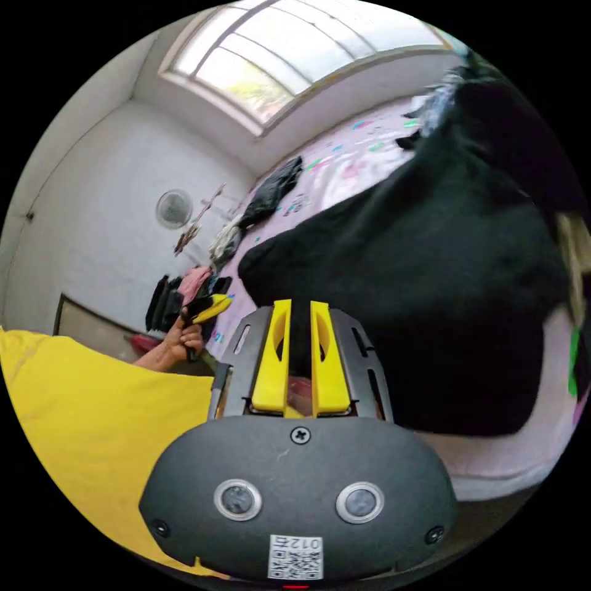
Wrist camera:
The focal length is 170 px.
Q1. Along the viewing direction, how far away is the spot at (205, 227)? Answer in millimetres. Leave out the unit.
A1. 1698

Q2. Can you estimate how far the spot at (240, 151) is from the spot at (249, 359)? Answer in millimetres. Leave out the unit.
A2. 2751

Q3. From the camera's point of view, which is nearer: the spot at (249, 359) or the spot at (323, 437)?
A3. spot at (323, 437)

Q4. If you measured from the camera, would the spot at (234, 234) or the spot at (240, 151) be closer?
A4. spot at (234, 234)

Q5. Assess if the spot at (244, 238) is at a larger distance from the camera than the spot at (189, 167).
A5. No.

